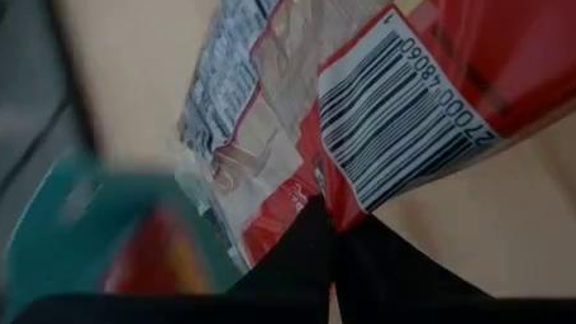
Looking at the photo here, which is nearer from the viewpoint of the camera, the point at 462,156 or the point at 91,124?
the point at 462,156

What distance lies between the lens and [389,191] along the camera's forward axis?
0.291 ft

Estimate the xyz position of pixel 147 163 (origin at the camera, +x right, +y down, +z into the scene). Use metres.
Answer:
(-0.135, 0.002, 0.399)

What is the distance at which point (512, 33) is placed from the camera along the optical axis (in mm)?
76

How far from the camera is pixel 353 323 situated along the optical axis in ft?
0.27

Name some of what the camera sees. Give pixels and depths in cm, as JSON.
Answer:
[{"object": "barcode", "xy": [395, 109], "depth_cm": 8.9}]

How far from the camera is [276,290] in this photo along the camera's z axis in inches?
2.41

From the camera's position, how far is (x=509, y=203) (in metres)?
0.20

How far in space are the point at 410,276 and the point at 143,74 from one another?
1.248 ft

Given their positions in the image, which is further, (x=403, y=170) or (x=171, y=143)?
(x=171, y=143)

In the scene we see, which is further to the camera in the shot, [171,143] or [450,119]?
[171,143]

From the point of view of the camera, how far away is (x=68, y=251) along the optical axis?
333 mm

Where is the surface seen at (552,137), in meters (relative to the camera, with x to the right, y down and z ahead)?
(0.124, -0.012, 0.187)

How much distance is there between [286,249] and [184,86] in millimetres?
308

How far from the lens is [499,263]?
205 millimetres

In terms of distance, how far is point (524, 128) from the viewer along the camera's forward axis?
0.250ft

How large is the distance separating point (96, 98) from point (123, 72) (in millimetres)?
63
